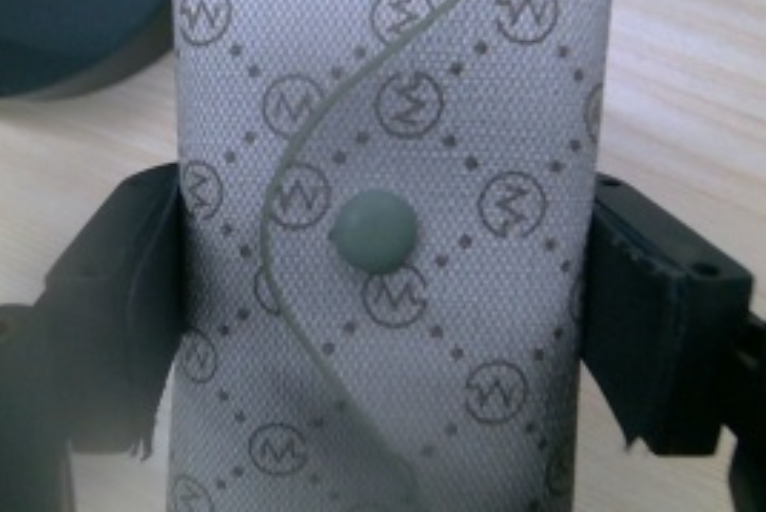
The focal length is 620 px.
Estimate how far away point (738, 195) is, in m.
0.162
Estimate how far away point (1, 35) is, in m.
0.193
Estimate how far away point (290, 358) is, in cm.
8.2
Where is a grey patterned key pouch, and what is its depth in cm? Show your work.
Position in the image: (393, 47)
Edges: (183, 191), (591, 193)
Apparent size = √((591 − 183)² + (193 − 191)²) = 408 px
Physical size ≈ 5.3 cm
Depth = focal length × physical size ÷ apparent size = 620 × 5.3 ÷ 408 = 8.1 cm
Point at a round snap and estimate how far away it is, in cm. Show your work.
Position in the image: (372, 233)
Edges: (356, 268), (392, 196)
Apparent size = √((392 − 356)² + (268 − 196)²) = 80 px
Physical size ≈ 1.0 cm
Depth = focal length × physical size ÷ apparent size = 620 × 1.0 ÷ 80 = 7.8 cm
